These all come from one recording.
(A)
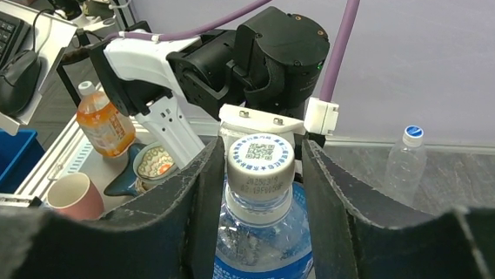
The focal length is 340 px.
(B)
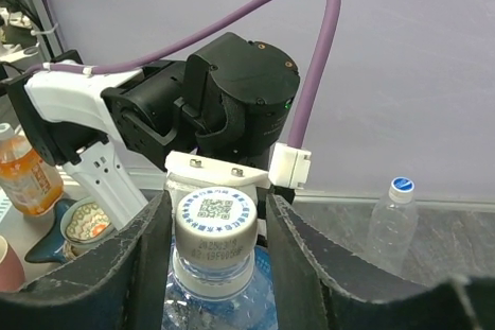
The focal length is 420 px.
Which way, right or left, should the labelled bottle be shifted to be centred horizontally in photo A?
left
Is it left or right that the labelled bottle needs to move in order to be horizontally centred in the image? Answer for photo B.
left
